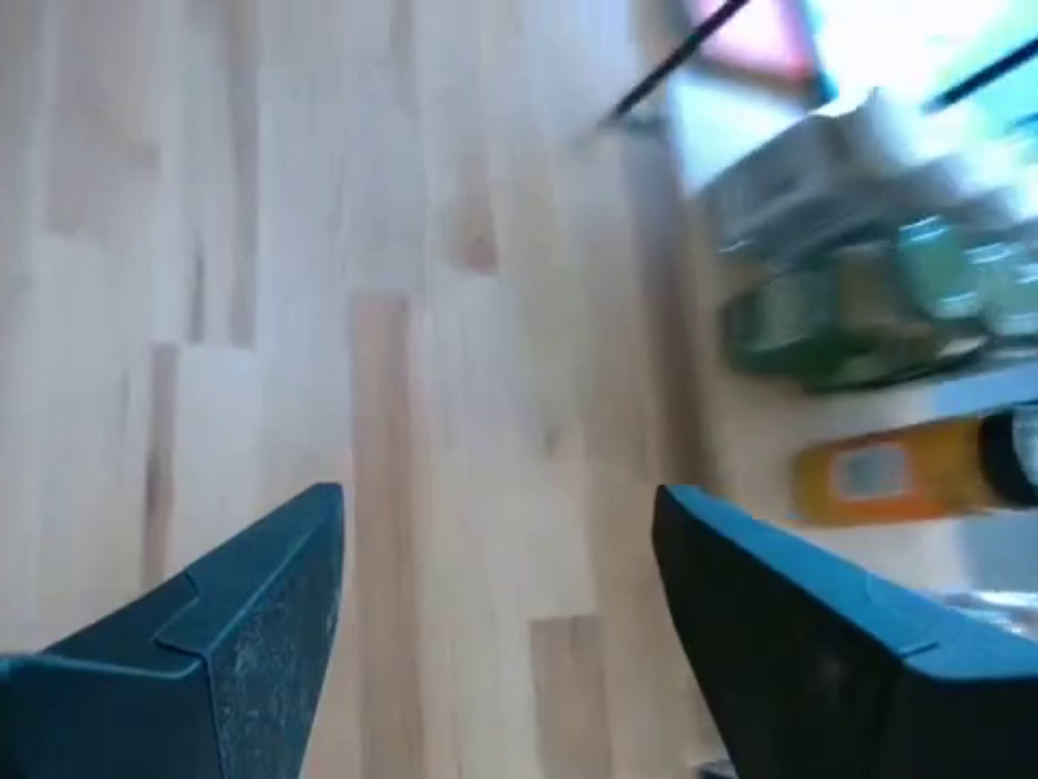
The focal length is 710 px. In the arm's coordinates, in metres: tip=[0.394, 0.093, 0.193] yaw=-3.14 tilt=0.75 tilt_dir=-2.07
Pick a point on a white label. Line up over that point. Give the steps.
White label: pixel (872, 466)
Where the gripper would land: (258, 564)
Gap right in the image ≈ 0.276 m
Gap up in the image ≈ 0.050 m
Image right, in the arm's axes = (cos(yaw), sin(yaw)) = (cos(-3.14), sin(-3.14)) = (-1.000, -0.002)
Image up, in the arm's axes = (-sin(yaw), cos(yaw)) = (0.002, -1.000)
Move = gap right × image right + gap up × image up = 0.276 × (-1.000, -0.002) + 0.050 × (0.002, -1.000) = (-0.276, -0.051) m
New position = tip + move = (0.394, 0.093) + (-0.276, -0.051) = (0.118, 0.042) m
Distance to move = √((-0.276)² + (-0.051)²) = 0.281 m
Already lined up (within 0.02 m)? 0.281 ≥ 0.02, so no
